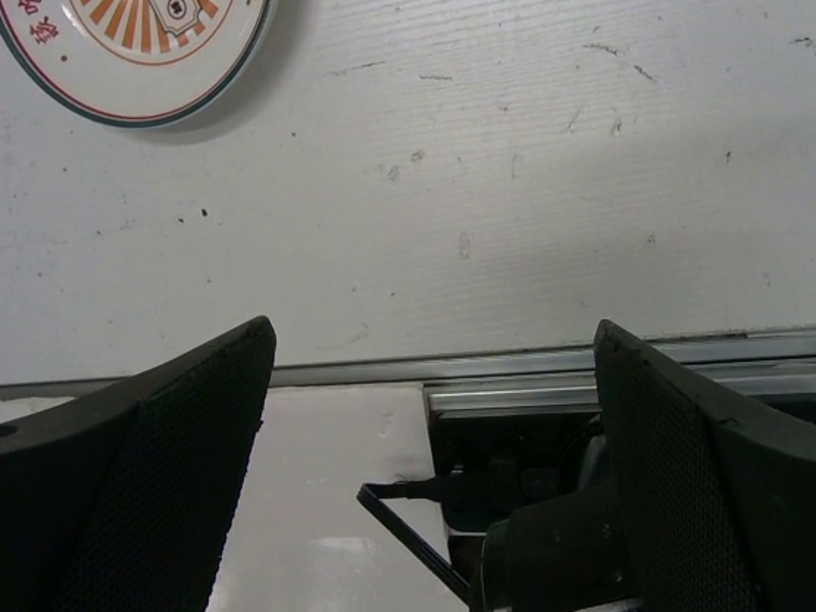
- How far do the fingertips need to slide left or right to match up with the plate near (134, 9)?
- left 16.7cm
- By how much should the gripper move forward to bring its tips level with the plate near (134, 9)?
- 21.7cm
